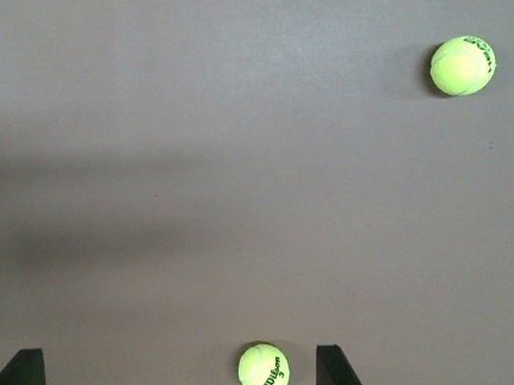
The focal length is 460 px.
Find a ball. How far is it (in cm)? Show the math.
Pixel: (464, 63)
Edge pixels: (463, 36), (463, 94)
Size in the image = 94 - 36 = 58 px
True size ≈ 6.5 cm
Distance = focal length * true size / size in the image = 460 * 6.5 / 58 = 51.6 cm
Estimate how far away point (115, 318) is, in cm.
64.4
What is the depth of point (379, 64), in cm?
56.7
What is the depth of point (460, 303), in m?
0.627
